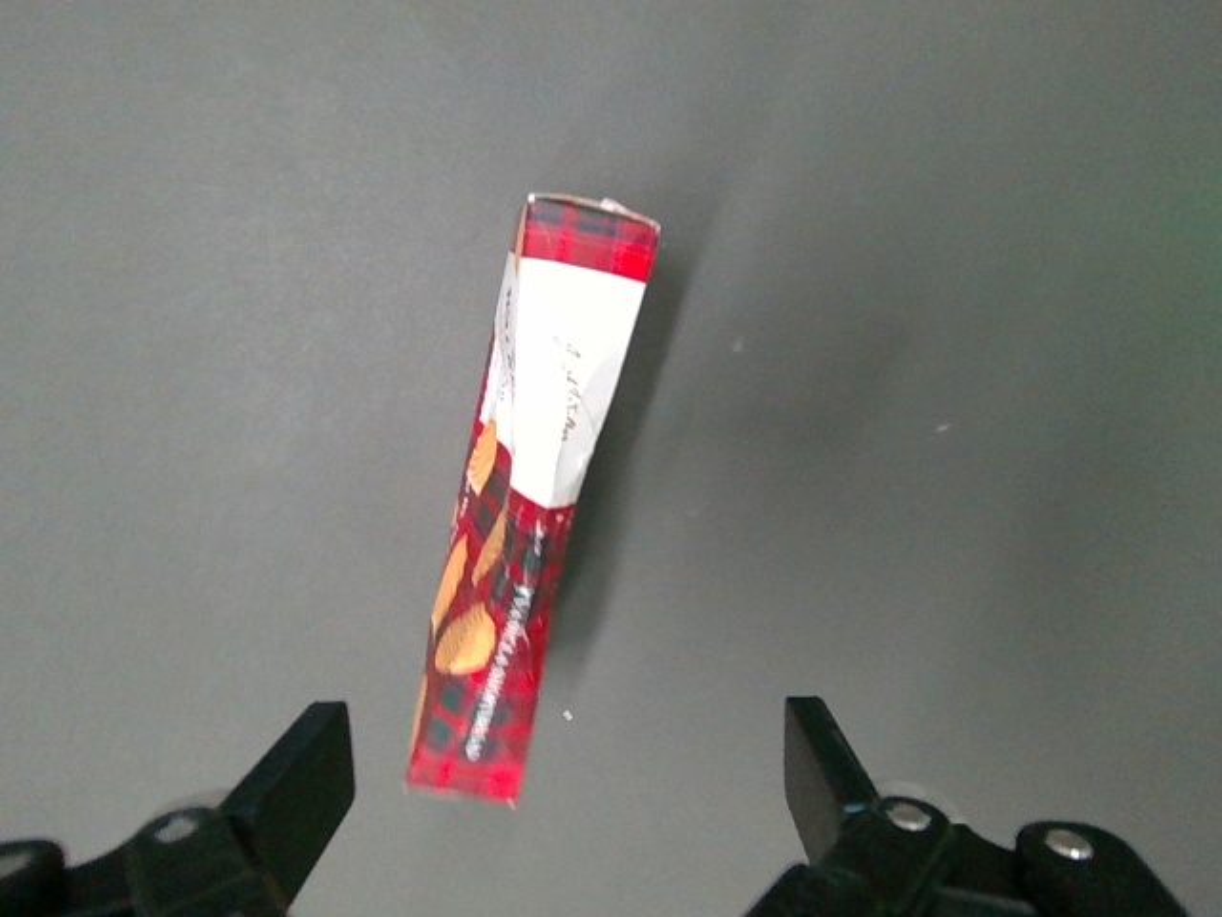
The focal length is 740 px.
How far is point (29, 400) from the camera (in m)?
0.314
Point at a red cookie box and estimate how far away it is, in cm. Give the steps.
Position in the image: (527, 518)
Edges: (446, 791), (595, 201)
Apparent span = sqrt((595 - 446)^2 + (791 - 201)^2) = 609 px
True span ≈ 20.8 cm
Depth = focal length * true span / apparent span = 740 * 20.8 / 609 = 25.3 cm
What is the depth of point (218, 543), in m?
0.342
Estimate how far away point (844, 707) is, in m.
0.413
